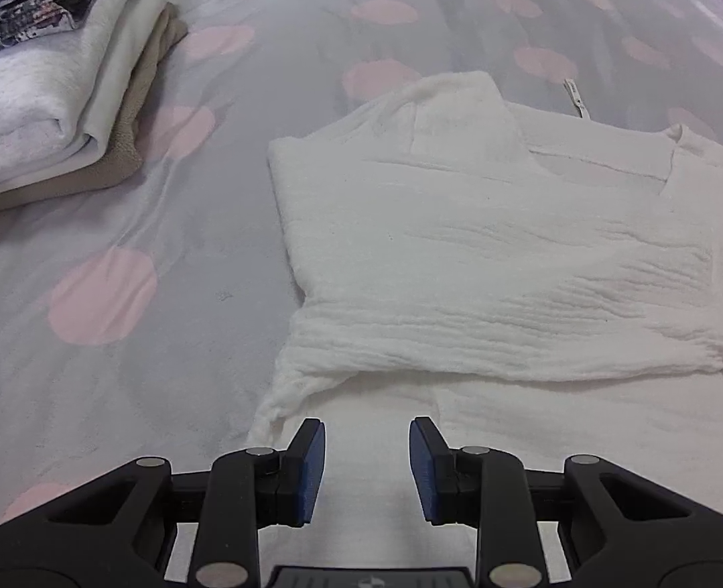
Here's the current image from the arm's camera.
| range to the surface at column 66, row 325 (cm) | 26.4 |
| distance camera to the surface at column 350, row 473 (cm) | 22.9 |
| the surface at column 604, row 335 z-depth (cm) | 26.6 |
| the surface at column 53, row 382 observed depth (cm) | 24.4 |
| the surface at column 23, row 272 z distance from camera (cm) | 28.2 |
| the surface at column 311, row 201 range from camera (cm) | 29.9 |
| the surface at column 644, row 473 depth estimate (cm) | 22.6 |
